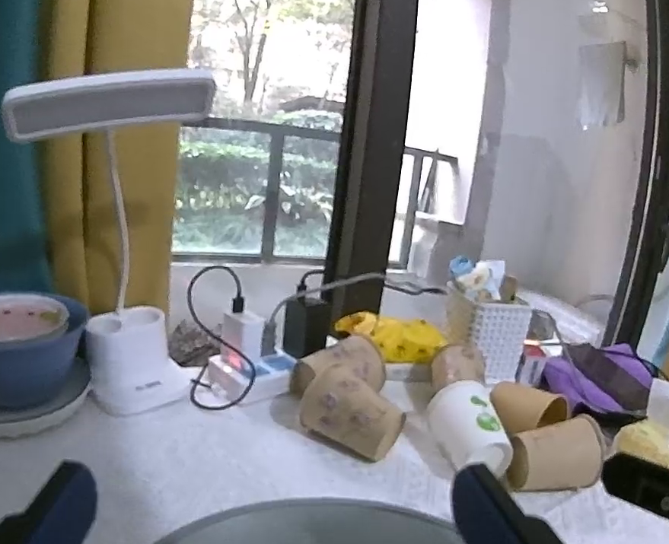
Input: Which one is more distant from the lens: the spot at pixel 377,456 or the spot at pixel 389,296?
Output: The spot at pixel 389,296
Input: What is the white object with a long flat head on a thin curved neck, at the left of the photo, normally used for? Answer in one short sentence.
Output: It is a desk lamp, used to light up a work area.
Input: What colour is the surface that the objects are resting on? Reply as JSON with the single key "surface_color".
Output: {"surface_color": "white"}
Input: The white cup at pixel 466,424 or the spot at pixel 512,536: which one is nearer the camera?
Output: The spot at pixel 512,536
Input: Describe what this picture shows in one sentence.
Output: A cluttered white tabletop by a window holds a white desk lamp, a power strip with chargers, several paper cups lying on their sides, a woven basket and a blue bowl, with dark gripper fingers at the bottom edge.
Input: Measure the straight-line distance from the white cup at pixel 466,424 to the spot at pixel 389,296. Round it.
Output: About 13 inches
